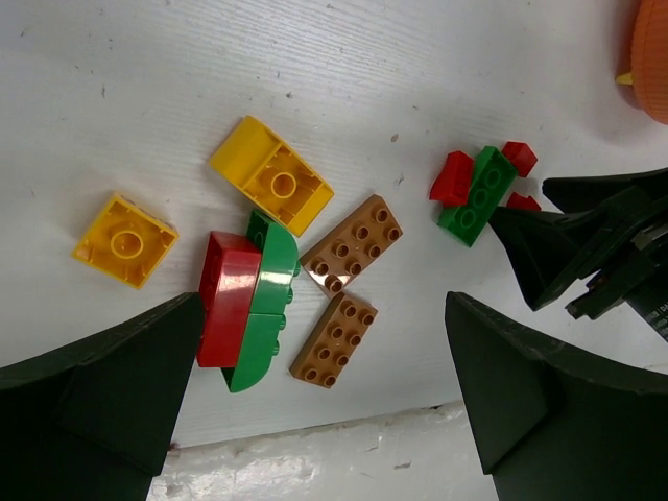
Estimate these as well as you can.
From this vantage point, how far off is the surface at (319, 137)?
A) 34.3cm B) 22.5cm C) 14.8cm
B
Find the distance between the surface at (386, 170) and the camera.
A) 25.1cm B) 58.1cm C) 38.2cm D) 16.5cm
A
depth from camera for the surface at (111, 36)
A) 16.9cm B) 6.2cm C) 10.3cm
A
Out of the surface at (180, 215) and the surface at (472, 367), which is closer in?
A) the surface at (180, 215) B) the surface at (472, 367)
B
